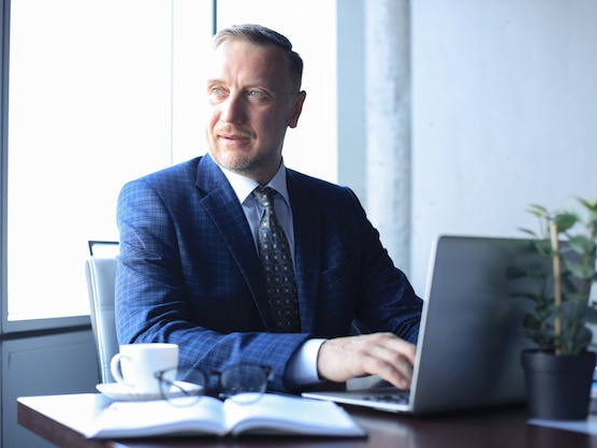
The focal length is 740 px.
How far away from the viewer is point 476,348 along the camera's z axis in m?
1.12

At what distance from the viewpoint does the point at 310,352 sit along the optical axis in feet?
4.35

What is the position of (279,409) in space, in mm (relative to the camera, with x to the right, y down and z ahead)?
(-26, 255, 1021)

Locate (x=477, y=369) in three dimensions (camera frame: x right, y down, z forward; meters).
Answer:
(0.27, 0.22, 1.14)

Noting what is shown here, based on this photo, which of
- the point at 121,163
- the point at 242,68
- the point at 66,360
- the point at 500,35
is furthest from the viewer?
the point at 500,35

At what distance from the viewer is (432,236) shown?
3.69 metres

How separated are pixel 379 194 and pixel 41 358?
1.98 m

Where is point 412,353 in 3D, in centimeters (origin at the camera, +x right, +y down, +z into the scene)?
(18, 21, 121)

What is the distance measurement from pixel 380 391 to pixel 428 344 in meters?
0.30

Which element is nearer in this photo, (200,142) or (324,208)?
(324,208)

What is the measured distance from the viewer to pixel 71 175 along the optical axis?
2687 mm

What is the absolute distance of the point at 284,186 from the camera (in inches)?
84.1

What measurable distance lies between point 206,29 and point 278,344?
94.9 inches

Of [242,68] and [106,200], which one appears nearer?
[242,68]

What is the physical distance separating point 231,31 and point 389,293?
2.81ft

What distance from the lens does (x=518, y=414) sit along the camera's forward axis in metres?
1.18

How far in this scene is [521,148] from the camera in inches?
135

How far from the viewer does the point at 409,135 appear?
3762mm

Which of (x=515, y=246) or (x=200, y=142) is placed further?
(x=200, y=142)

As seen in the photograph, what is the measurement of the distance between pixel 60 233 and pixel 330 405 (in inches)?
70.1

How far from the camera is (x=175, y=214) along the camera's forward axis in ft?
5.99

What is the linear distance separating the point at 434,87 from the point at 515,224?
790mm

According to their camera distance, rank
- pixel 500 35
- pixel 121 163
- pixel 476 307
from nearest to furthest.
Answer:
pixel 476 307, pixel 121 163, pixel 500 35
